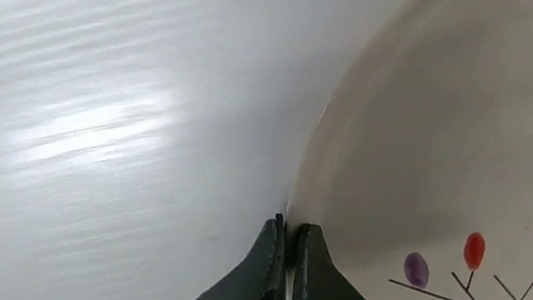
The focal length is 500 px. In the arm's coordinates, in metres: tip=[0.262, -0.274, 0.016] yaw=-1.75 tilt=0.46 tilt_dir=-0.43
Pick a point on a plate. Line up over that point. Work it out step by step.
Plate: pixel (510, 177)
Going straight down, the gripper lands at: (294, 223)
Offset right in the picture ≈ 0.066 m
Offset up in the picture ≈ 0.015 m
Picture right, in the arm's axes = (cos(yaw), sin(yaw)) = (cos(-1.75), sin(-1.75)) = (-0.178, -0.984)
Picture up, in the arm's axes = (-sin(yaw), cos(yaw)) = (0.984, -0.178)
Move = offset right × picture right + offset up × picture up = 0.066 × (-0.178, -0.984) + 0.015 × (0.984, -0.178) = (0.003, -0.068) m
Goal = tip + move = (0.262, -0.274) + (0.003, -0.068) = (0.265, -0.342) m
Length of the move = √(0.003² + (-0.068)²) = 0.068 m
Lined up before the move (within 0.02 m)? 0.068 ≥ 0.02, so no
